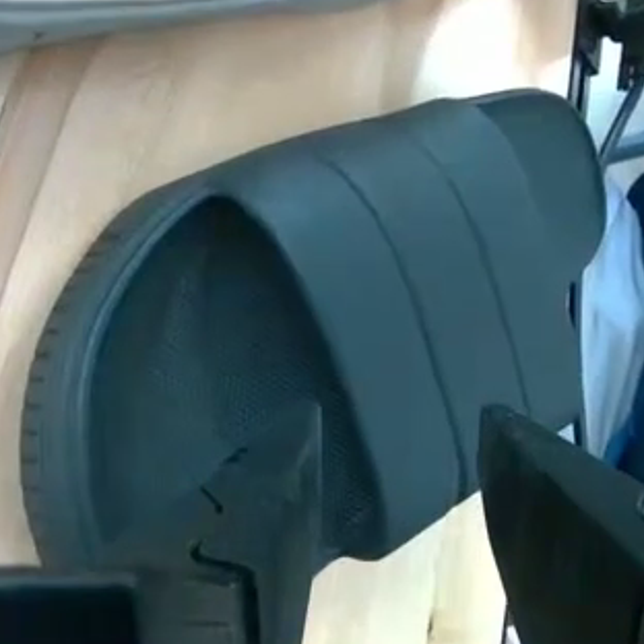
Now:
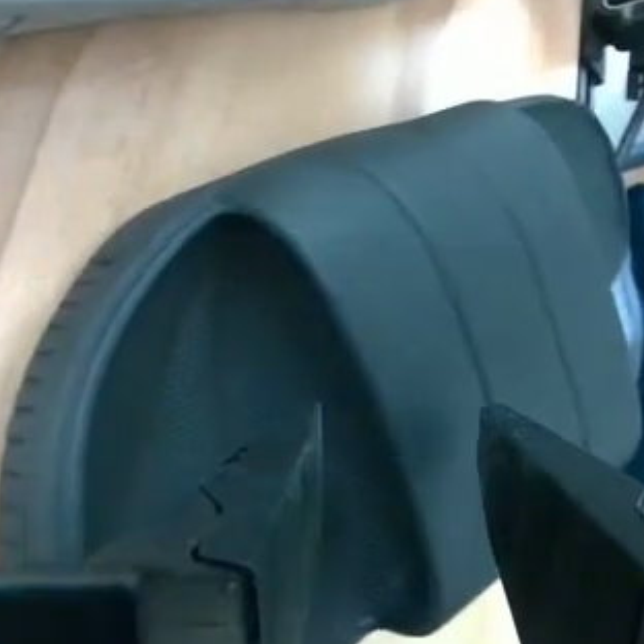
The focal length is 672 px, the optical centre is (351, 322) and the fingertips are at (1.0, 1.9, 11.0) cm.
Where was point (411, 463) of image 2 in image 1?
[370, 412]
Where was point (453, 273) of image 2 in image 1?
[407, 257]
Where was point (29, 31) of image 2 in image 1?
[49, 43]
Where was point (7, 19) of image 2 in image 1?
[29, 36]
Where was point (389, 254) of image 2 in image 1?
[351, 239]
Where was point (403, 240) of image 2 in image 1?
[364, 226]
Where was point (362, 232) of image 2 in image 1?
[328, 218]
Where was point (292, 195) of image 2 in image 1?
[269, 183]
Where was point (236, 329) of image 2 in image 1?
[224, 295]
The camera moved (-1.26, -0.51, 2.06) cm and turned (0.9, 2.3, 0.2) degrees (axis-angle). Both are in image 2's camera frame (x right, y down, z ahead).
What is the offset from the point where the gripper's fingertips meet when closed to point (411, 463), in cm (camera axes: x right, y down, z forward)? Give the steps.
Match in image 1: (370, 412)
Lens distortion: small
Without the rotation = (370, 412) rotated by (-0.9, -2.3, -0.2) degrees = (343, 423)
Shift in x = 343 - 411 = -68 px
Pixels from centre = 343 - 351 = -8 px
Depth = (focal length * move right - pixels from centre * move ahead) / shift = (672 * (-1.26) - (-8) * 2.06) / (-68) = (-846.72 - (-16.48)) / (-68) = -830.24 / (-68) = 12.2 cm
Right of the camera = (x - centre x) * depth / focal length = (411 - 351) * 12.2 / 672 = 1.1 cm
Down from the camera = (y - centre y) * depth / focal length = (463 - 322) * 12.2 / 672 = 2.6 cm
Offset = (right, down, depth) - fingertips = (1.1, 2.6, 12.2) - (1.0, 1.9, 11.0) = (0.1, 0.7, 1.2) cm
Between the fingers? maybe
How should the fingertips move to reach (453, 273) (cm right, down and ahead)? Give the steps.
Match in image 1: (407, 257)
Lens distortion: small
Without the rotation = (407, 257) rotated by (-0.9, -2.3, -0.2) degrees = (380, 268)
Shift in x = 380 - 453 = -73 px
Pixels from centre = 380 - 351 = 29 px
Depth = (focal length * move right - pixels from centre * move ahead) / shift = (672 * (-1.26) - 29 * 2.06) / (-73) = (-846.72 - 59.74) / (-73) = -906.46 / (-73) = 12.4 cm
Right of the camera = (x - centre x) * depth / focal length = (453 - 351) * 12.4 / 672 = 1.9 cm
Down from the camera = (y - centre y) * depth / focal length = (273 - 322) * 12.4 / 672 = -0.9 cm
Offset = (right, down, depth) - fingertips = (1.9, -0.9, 12.4) - (1.0, 1.9, 11.0) = (0.9, -2.8, 1.4) cm
Between the fingers? no
